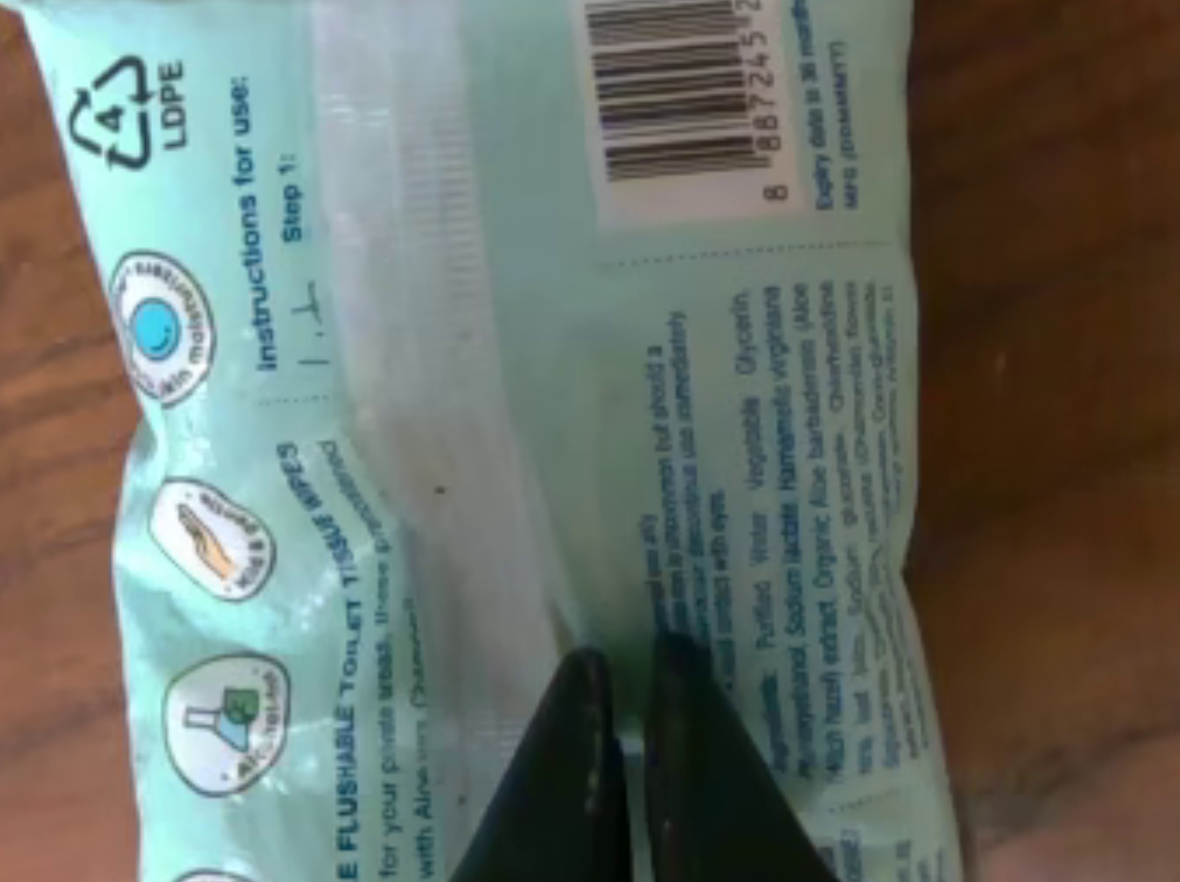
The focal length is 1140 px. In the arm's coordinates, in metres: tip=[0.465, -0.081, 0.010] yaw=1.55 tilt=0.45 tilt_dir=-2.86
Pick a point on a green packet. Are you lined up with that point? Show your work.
Green packet: at (477, 92)
Spot straight below the gripper: (600, 744)
Gap right in the picture ≈ -0.008 m
Gap up in the picture ≈ 0.053 m
Picture right, in the arm's axes = (cos(yaw), sin(yaw)) = (cos(1.55), sin(1.55)) = (0.021, 1.000)
Picture up, in the arm's axes = (-sin(yaw), cos(yaw)) = (-1.000, 0.021)
Move = gap right * picture right + gap up * picture up = -0.008 * (0.021, 1.000) + 0.053 * (-1.000, 0.021) = (-0.053, -0.007) m
Target = tip + move = (0.465, -0.081) + (-0.053, -0.007) = (0.412, -0.088) m
Length of the move = sqrt((-0.053)^2 + (-0.007)^2) = 0.053 m
Lined up (within 0.02 m)? 0.053 >= 0.02, so no
